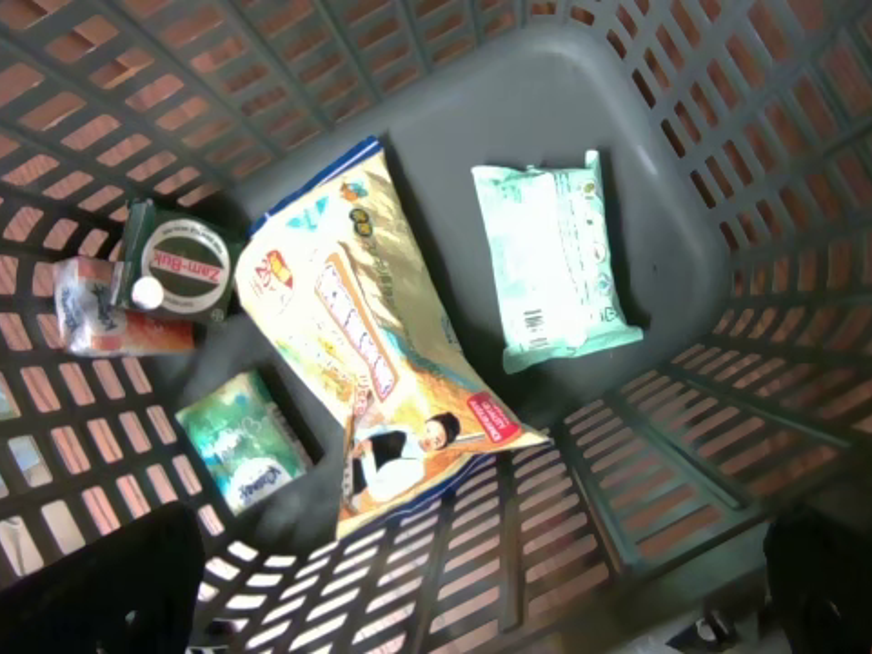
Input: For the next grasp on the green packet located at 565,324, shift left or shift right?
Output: For the green packet located at 565,324, it's right.
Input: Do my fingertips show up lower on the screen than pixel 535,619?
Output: No.
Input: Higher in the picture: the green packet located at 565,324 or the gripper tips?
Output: In the picture, the green packet located at 565,324 appears higher than the gripper tips.
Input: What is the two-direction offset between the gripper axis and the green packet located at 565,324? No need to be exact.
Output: It's 5 cm right and 8 cm down in the gripper's frame.
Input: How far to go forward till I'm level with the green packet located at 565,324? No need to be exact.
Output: 24 cm forward.
